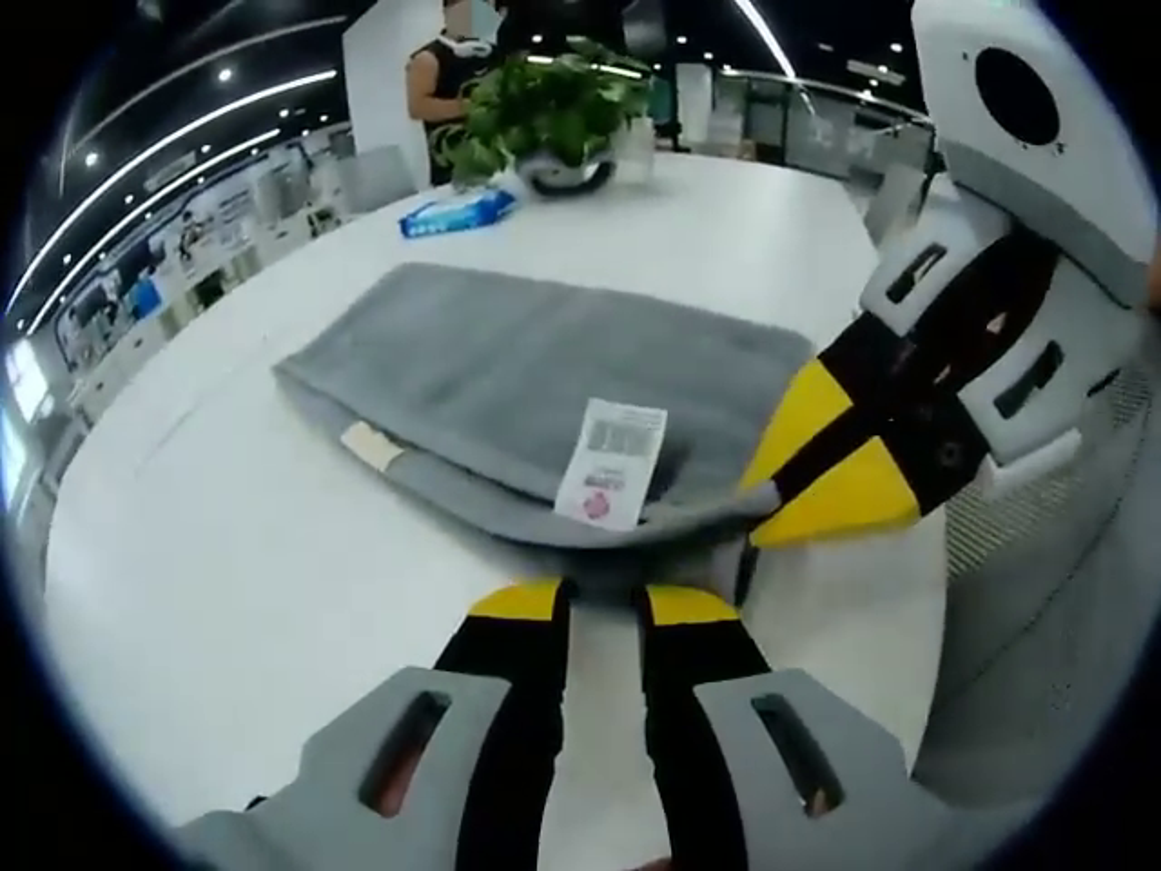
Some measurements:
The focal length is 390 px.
the white label overall length (meters): 0.048
the folded grey towel at column 528, row 371 distance from the potted plant at column 545, row 107 (meters): 0.526
nearest pick (the blue packet, the folded grey towel): folded grey towel
